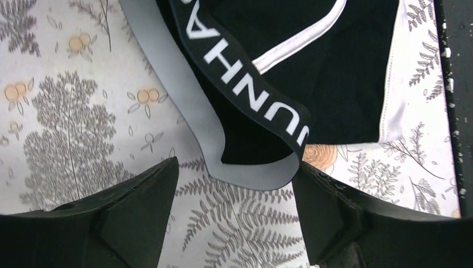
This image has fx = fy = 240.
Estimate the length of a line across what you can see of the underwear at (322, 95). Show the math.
Actual size ~ 18.4 cm
Endpoints: (169, 95), (407, 95)
Size in pixels = 407 - 169 = 238 px
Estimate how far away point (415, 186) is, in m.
0.194
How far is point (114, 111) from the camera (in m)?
0.179
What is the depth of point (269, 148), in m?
0.161
